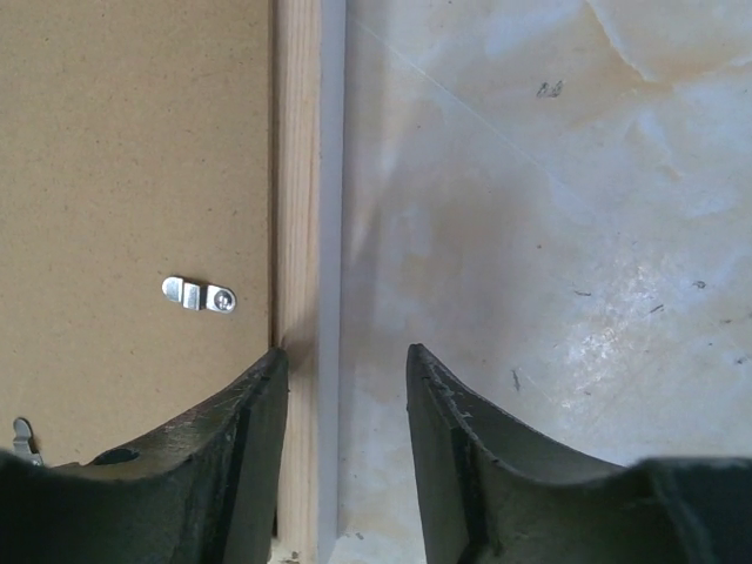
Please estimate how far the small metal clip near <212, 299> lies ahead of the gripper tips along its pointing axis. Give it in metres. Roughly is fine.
0.02 metres.
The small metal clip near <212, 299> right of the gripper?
No.
